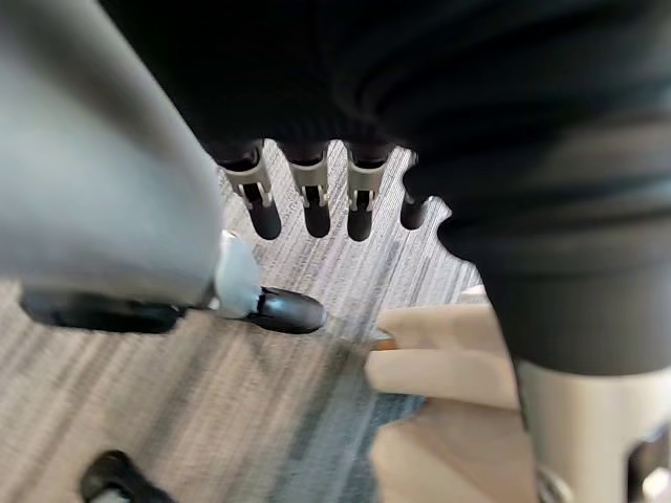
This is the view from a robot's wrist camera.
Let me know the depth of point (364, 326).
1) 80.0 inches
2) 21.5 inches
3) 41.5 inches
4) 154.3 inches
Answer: 2
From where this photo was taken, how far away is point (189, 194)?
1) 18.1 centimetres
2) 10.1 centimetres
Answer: 1
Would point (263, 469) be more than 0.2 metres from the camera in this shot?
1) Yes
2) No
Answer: 1
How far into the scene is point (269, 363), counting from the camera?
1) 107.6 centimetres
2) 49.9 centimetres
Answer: 2
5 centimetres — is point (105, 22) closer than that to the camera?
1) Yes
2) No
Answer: 2
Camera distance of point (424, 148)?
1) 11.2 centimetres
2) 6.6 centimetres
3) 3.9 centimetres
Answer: 2
